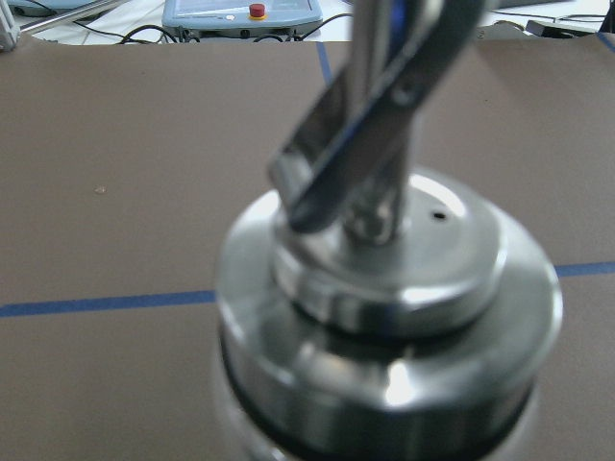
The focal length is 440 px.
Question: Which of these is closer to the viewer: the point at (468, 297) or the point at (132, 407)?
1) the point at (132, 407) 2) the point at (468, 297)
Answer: 2

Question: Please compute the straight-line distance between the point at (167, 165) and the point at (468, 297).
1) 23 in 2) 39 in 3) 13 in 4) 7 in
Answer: 3

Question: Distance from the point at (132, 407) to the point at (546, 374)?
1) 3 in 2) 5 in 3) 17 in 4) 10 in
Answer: 4

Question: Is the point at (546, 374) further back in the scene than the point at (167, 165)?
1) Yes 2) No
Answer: 2

